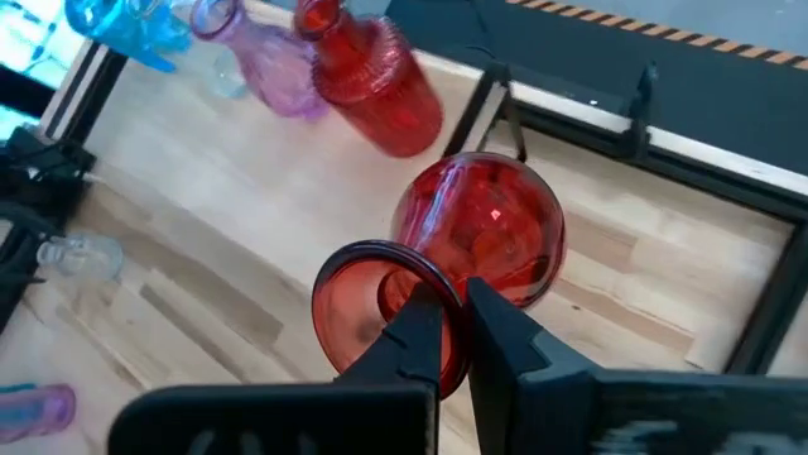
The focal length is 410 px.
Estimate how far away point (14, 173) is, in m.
0.600
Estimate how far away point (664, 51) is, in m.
1.173
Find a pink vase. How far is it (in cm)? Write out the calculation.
Pixel: (273, 56)
Edge pixels: (244, 75), (283, 29)
Size in pixels = sqrt((283 - 244)^2 + (75 - 29)^2) = 60 px
Physical size: about 4.2 cm
Depth = focal length * physical size / size in pixels = 410 * 4.2 / 60 = 28.7 cm
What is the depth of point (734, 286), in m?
0.346
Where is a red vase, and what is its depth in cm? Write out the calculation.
Pixel: (371, 84)
Edge pixels: (322, 96), (410, 49)
Size in pixels = sqrt((410 - 322)^2 + (96 - 49)^2) = 100 px
Physical size: about 5.6 cm
Depth = focal length * physical size / size in pixels = 410 * 5.6 / 100 = 23.0 cm
